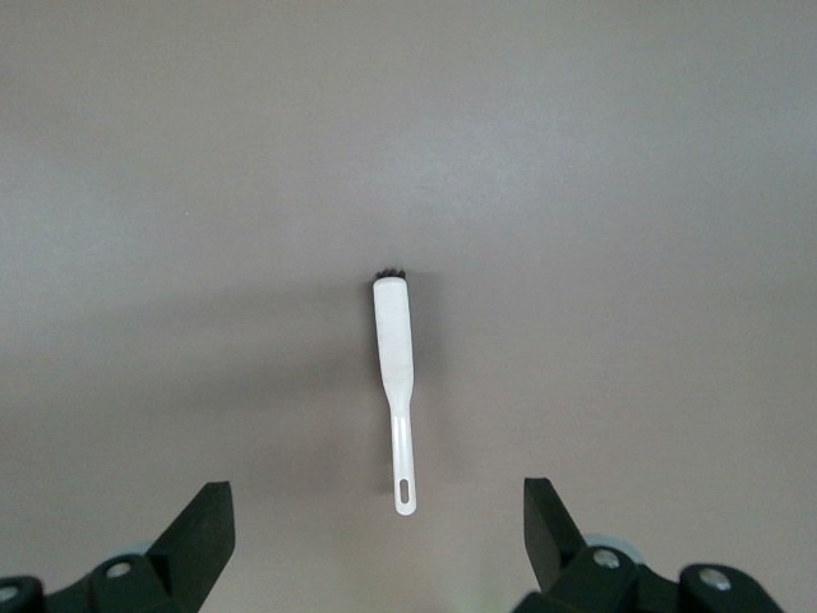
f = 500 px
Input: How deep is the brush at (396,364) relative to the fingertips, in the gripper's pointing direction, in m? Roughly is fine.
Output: 0.42 metres
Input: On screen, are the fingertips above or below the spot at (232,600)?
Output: above
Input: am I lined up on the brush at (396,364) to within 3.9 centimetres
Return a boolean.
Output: false
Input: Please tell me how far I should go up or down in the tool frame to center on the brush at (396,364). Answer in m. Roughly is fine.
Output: down 0.06 metres
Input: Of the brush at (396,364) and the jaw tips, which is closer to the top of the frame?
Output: the brush at (396,364)
